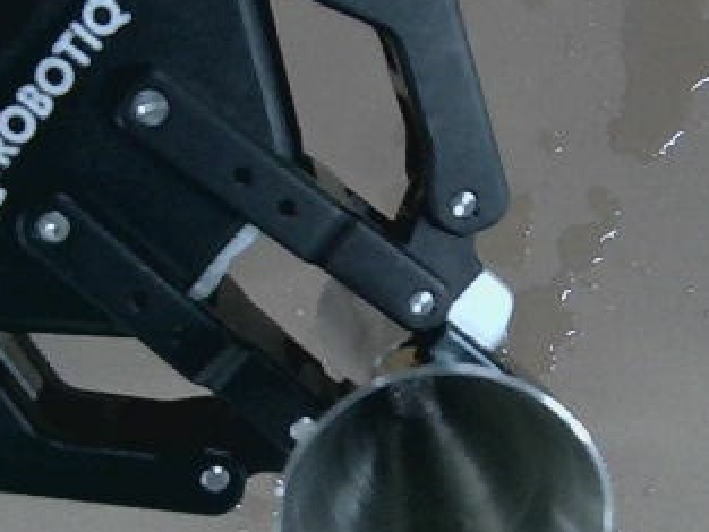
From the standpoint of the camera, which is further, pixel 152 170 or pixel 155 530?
pixel 155 530

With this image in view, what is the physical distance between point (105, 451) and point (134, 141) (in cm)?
5.5

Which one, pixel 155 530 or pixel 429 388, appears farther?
pixel 155 530

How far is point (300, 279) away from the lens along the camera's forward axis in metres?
0.361

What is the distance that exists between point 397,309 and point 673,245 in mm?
195

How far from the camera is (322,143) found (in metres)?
0.361

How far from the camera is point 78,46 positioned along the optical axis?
166 mm

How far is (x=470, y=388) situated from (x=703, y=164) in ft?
0.714

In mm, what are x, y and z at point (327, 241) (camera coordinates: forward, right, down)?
(174, -4, -4)

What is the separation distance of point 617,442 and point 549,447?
0.215 m

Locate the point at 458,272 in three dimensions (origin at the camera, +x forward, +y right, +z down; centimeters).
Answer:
(18.3, 1.8, 0.1)

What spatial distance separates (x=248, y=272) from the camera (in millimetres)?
363

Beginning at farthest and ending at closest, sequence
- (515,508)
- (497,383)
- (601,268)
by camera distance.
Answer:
(601,268)
(515,508)
(497,383)

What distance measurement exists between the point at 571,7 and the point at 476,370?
0.244 metres

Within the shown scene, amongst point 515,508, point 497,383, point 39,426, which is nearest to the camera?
point 497,383

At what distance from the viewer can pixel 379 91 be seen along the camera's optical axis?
35.9 cm

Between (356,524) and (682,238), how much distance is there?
220 mm

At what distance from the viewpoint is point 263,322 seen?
19.6 centimetres

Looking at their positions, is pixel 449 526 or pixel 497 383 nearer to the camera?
pixel 497 383

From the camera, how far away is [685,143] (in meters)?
0.349

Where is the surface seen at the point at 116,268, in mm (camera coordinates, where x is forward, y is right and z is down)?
(172, -39, 0)

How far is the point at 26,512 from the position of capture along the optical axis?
14.59 inches

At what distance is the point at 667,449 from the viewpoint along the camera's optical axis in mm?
349
